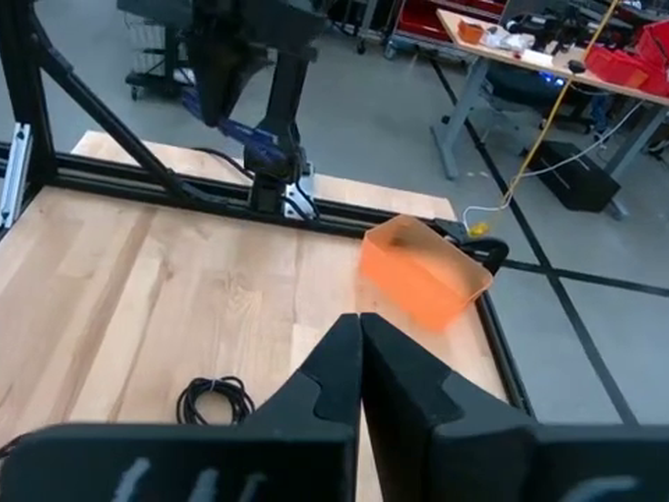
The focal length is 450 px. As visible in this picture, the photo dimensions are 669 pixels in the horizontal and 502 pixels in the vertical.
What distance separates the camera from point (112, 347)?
1.733ft

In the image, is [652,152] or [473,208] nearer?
[473,208]

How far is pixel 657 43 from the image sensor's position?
236.6 cm

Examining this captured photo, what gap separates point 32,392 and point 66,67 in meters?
0.421

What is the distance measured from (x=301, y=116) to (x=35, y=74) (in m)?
2.436

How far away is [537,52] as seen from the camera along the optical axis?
2.413 meters

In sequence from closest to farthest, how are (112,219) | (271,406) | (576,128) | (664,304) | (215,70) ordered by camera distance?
(271,406) → (215,70) → (112,219) → (664,304) → (576,128)

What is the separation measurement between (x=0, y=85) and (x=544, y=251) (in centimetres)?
304.5

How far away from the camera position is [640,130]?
2.909m

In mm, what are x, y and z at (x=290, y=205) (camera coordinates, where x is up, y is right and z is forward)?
(78, -77, 776)

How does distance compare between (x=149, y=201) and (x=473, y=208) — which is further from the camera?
(x=473, y=208)

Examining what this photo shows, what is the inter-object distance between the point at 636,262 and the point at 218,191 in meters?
2.626

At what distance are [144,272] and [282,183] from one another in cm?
25.8

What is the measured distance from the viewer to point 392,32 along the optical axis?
4058mm

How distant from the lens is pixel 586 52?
2.454m

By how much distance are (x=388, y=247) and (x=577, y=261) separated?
2.063 m

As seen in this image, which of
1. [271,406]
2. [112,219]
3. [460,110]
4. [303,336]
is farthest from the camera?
[460,110]

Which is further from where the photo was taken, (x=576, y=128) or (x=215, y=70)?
(x=576, y=128)

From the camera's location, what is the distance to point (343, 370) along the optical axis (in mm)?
74

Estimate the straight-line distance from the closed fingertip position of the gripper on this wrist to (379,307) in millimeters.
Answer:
590

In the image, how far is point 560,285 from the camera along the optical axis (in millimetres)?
2258

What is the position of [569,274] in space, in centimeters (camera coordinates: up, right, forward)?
(-11.7, 119.4, 234.6)

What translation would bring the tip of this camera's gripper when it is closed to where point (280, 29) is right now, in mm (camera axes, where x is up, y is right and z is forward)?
(192, -48, 241)

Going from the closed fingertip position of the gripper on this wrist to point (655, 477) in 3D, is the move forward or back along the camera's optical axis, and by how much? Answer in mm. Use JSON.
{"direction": "back", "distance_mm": 73}

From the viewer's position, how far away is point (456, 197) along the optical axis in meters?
2.659

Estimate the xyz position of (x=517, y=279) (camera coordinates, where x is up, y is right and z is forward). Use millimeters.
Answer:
(-137, 875, 2199)

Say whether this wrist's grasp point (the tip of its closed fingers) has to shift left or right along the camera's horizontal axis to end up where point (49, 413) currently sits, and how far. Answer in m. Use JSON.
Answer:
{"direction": "left", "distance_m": 0.304}
